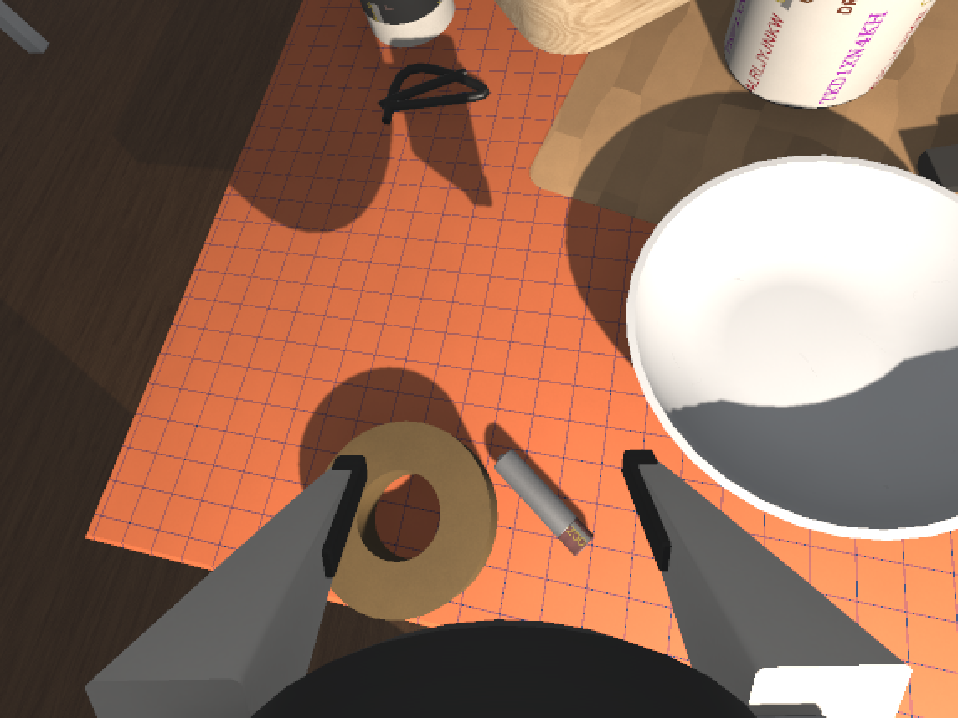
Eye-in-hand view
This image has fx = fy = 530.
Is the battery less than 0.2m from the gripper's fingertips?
yes
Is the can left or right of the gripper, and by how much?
right 0.129m
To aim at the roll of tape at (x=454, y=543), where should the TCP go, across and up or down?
left 0.014m and down 0.061m
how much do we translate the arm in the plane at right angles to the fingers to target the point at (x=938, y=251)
right 0.167m and up 0.034m
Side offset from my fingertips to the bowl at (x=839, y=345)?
right 0.136m
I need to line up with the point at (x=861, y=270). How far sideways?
right 0.149m
